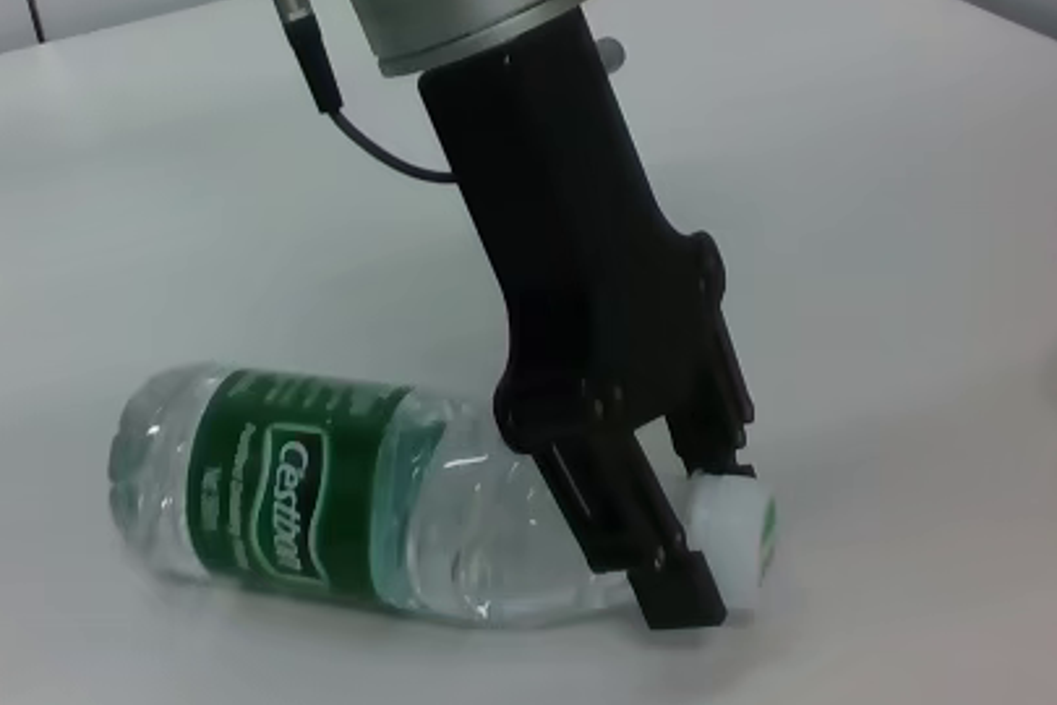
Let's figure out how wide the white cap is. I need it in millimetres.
Something like 21 mm.
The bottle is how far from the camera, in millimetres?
The camera is 409 mm from the bottle.
